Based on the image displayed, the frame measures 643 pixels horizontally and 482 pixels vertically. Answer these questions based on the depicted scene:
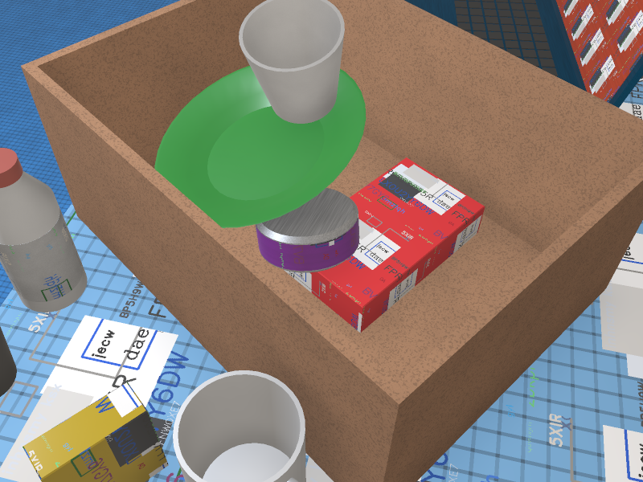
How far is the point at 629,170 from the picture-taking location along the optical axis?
506 millimetres

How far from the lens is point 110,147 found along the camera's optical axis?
0.462 meters

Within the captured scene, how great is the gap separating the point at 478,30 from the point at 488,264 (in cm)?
38.9

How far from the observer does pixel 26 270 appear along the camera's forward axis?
53.1 centimetres

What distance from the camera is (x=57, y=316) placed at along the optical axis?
1.872ft

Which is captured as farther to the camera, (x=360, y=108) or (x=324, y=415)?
(x=360, y=108)

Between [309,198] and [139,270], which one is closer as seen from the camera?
[309,198]

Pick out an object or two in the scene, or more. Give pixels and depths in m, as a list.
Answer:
- cup (294, 46): 0.574 m
- box (100, 443): 0.410 m

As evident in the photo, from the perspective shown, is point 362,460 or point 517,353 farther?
point 517,353

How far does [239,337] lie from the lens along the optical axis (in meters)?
0.468

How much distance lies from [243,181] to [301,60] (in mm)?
118

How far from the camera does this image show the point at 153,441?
449 mm

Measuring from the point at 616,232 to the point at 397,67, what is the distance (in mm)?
263

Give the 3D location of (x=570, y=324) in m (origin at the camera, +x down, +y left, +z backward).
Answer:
(0.072, -0.213, -0.570)

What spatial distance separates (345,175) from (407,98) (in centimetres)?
10.1

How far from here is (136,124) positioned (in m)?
0.626

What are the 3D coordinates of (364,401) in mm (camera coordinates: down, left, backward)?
(87, -23, -362)

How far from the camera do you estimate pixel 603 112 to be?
0.497 metres
